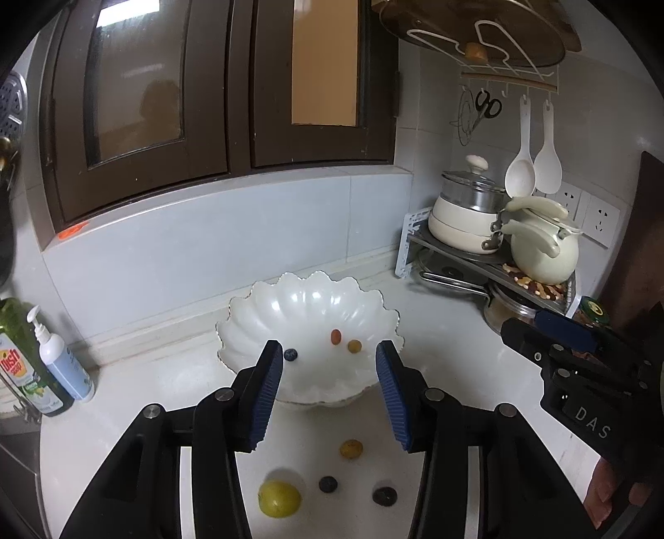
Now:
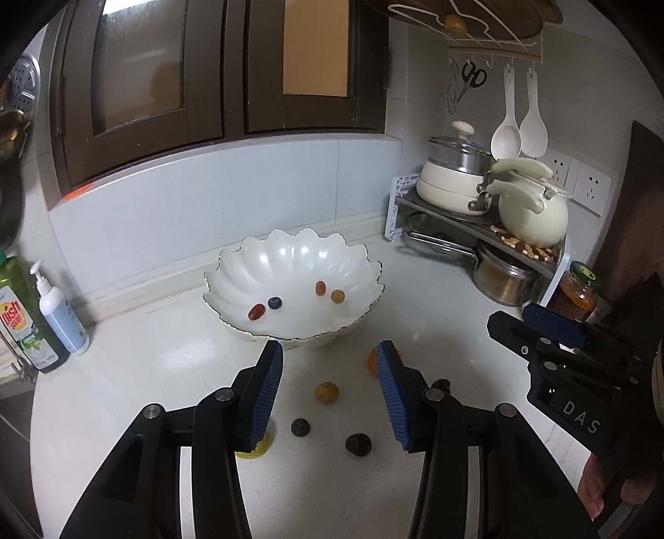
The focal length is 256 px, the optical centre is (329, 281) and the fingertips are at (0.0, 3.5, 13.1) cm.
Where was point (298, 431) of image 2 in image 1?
[326, 488]
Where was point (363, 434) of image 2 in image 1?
[389, 487]
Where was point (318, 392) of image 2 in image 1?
[343, 450]
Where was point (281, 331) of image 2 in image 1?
[299, 386]
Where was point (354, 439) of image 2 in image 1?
[381, 493]
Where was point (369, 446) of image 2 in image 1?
[395, 497]
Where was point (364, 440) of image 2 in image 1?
[391, 492]
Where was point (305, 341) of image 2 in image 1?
[329, 404]
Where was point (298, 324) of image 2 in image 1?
[316, 378]
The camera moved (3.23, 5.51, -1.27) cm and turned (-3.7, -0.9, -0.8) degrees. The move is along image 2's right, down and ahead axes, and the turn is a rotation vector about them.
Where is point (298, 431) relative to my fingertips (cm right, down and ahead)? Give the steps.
Match in image 1: (326, 488)
Lens distortion: too large to triangulate
Estimated depth: about 24.7 cm
Right of the camera: about -3.5 cm
Down from the camera: about 16.7 cm
Offset = (right, down, depth) - fingertips = (-3.5, 16.7, 24.7) - (0.0, 3.5, 13.1) = (-3.5, 13.2, 11.6) cm
If I closed now, would that point be between the fingertips? no
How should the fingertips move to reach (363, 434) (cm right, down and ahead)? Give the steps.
Match in image 1: (389, 487)
Lens distortion: too large to triangulate
Estimated depth: about 23.8 cm
Right of the camera: about 3.7 cm
Down from the camera: about 16.6 cm
Offset = (right, down, depth) - fingertips = (3.7, 16.6, 23.8) - (0.0, 3.5, 13.1) = (3.7, 13.1, 10.7) cm
If I closed now, would that point be between the fingertips? no
